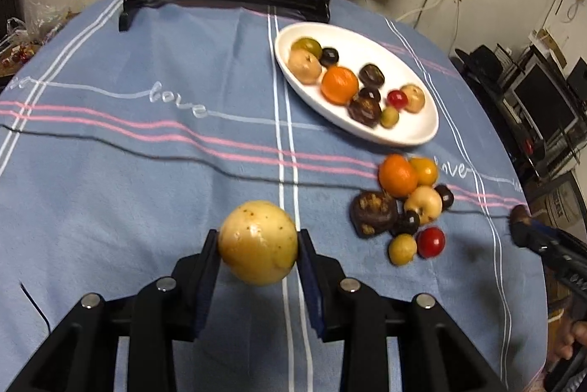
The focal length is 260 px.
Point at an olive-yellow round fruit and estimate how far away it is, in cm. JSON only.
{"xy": [258, 245], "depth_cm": 10.6}
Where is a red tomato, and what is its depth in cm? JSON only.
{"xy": [430, 240], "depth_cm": 20.3}
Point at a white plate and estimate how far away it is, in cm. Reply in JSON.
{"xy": [414, 130], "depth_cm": 30.6}
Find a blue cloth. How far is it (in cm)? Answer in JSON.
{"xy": [193, 99], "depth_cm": 26.2}
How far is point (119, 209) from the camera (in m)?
0.18
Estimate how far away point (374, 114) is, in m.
0.27
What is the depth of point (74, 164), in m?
0.19
